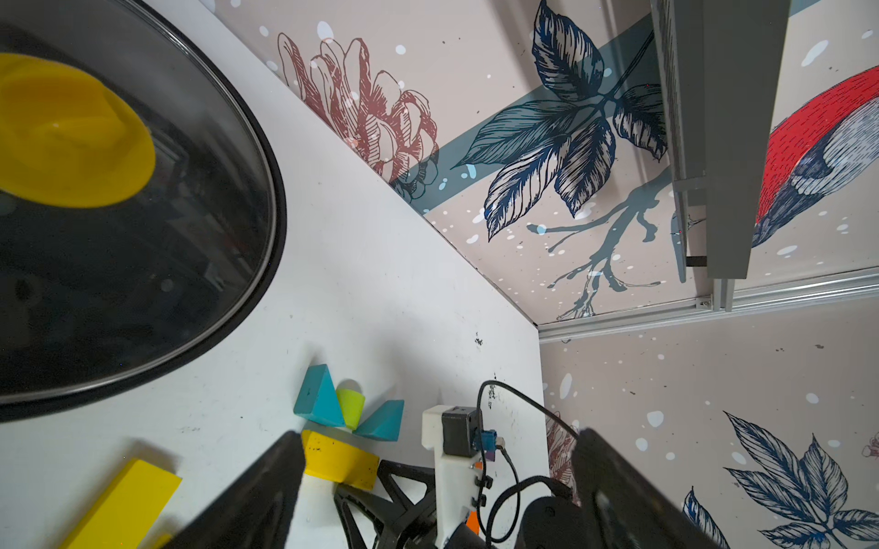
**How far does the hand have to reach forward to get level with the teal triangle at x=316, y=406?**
4.9 in

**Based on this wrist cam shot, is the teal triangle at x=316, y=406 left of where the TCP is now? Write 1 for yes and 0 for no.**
1

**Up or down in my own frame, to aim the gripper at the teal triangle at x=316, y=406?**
down

